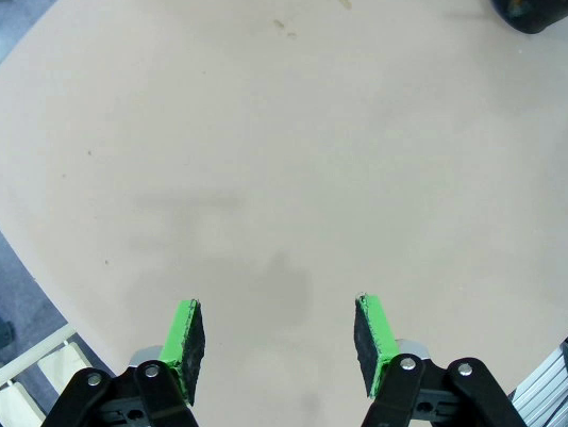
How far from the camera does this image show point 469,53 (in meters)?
0.288

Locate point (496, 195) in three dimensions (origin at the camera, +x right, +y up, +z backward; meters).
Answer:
(0.186, 0.016, -0.303)

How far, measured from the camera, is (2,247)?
1.104 m

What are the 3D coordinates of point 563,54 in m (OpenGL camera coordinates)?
(0.279, 0.156, -0.288)

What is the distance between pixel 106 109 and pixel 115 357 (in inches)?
8.67

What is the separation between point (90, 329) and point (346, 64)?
318 millimetres

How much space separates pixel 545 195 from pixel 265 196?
0.851 ft

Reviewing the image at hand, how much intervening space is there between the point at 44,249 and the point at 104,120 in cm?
13.0

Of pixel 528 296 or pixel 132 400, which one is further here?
pixel 528 296

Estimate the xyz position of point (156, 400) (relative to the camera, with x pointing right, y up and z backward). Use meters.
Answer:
(-0.031, -0.047, -0.086)

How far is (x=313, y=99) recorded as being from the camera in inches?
11.47

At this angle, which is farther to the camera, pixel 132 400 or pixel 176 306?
pixel 176 306

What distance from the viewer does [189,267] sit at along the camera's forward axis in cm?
30.5

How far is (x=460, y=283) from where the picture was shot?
1.022 feet

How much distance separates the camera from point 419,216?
11.96 inches

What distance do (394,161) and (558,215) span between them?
183 millimetres

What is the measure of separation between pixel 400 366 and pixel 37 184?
0.324 meters

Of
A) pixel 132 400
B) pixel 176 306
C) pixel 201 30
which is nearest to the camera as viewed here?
pixel 132 400

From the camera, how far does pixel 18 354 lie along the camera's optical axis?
1.151 m

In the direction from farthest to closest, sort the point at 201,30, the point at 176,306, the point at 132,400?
the point at 176,306 → the point at 201,30 → the point at 132,400

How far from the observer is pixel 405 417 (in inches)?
3.21

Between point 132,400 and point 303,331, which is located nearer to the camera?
point 132,400

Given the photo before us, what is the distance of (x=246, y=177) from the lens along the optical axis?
11.71 inches
